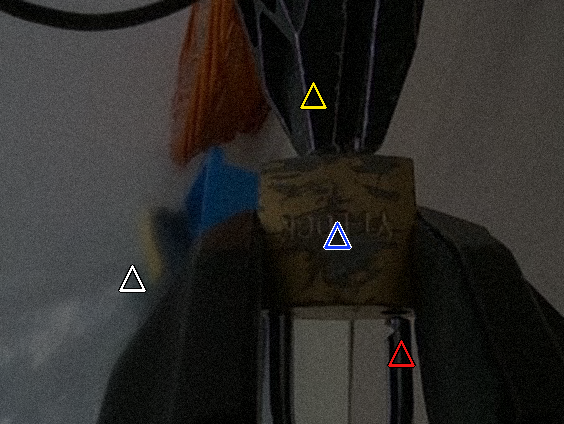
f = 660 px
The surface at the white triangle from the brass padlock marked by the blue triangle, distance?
About 18.5 inches
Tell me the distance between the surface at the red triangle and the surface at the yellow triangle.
About 1.5 inches
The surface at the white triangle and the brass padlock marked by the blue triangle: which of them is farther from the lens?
The surface at the white triangle
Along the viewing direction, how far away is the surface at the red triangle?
About 3.5 inches
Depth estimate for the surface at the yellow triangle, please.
About 3.8 inches
